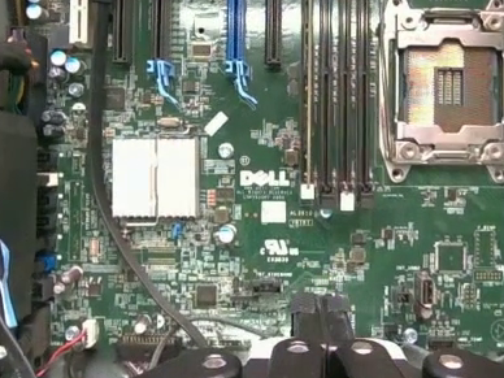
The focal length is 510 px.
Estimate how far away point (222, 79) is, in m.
0.280
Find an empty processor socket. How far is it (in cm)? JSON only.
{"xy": [448, 83], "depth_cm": 27.9}
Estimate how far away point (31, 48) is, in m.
0.260
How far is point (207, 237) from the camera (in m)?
0.277
